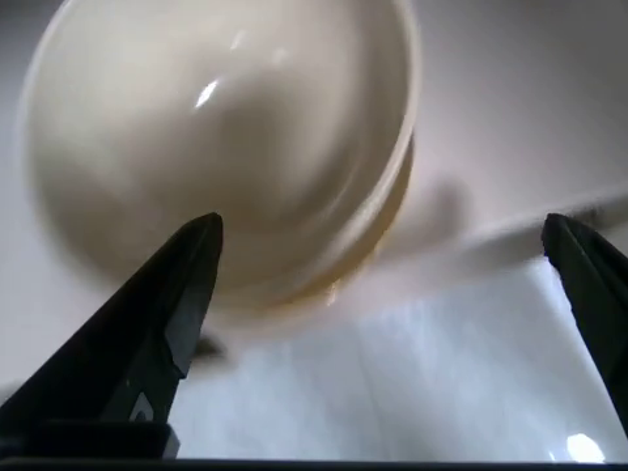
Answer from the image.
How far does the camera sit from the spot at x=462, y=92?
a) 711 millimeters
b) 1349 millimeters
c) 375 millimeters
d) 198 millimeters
d
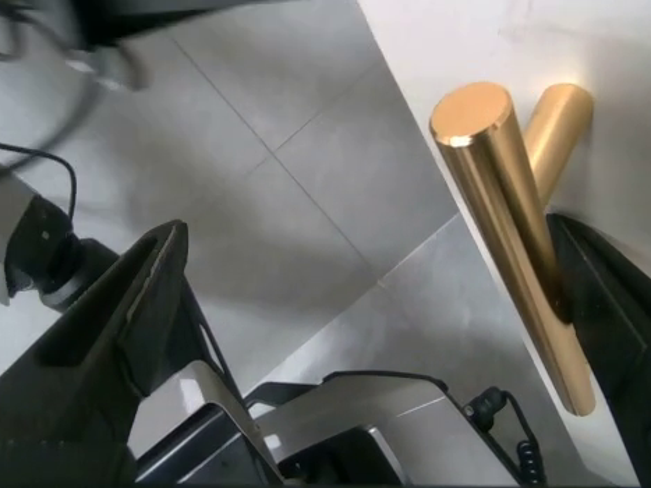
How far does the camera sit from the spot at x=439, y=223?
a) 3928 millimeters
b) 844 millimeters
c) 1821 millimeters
b
